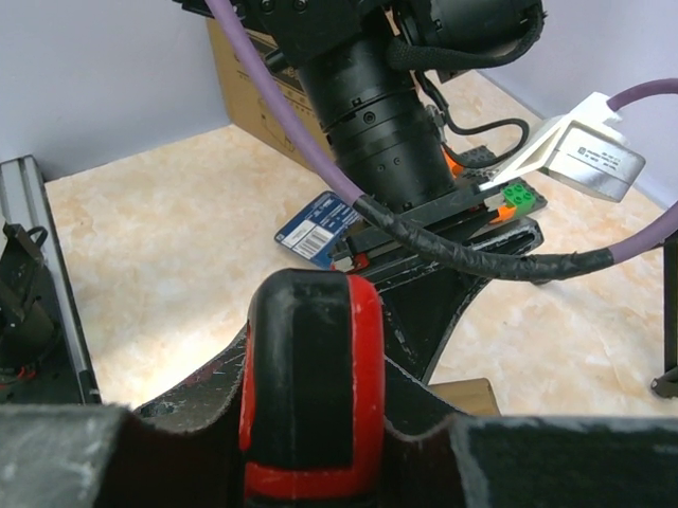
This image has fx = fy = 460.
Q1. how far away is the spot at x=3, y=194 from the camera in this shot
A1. Around 0.577 m

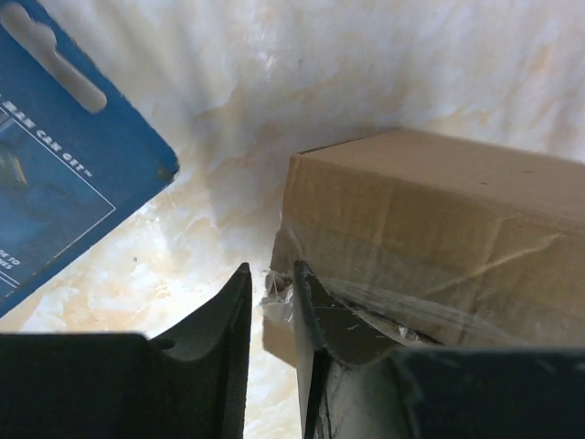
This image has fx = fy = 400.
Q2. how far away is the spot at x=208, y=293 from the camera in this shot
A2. Around 0.231 m

